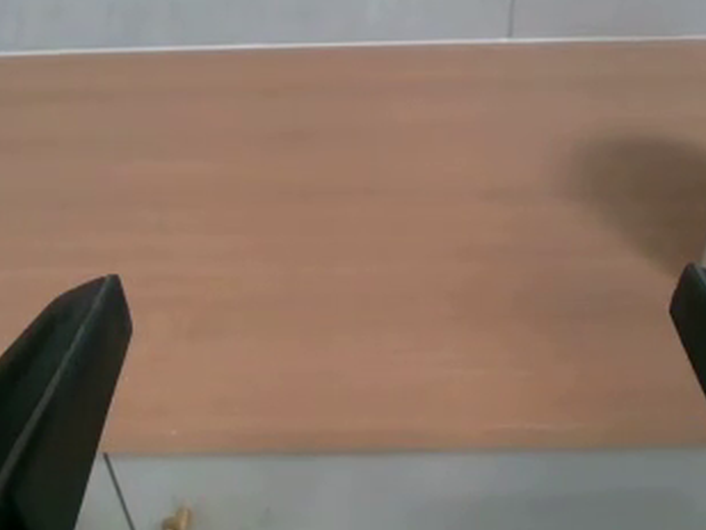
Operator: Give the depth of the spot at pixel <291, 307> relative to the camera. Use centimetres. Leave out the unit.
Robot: 50.2
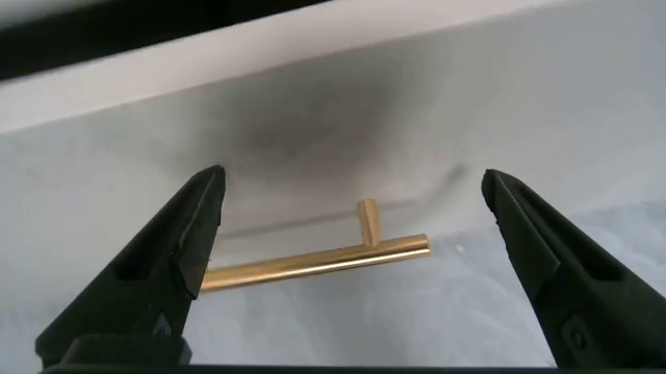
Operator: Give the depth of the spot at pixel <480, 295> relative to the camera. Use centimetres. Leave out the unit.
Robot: 56.7
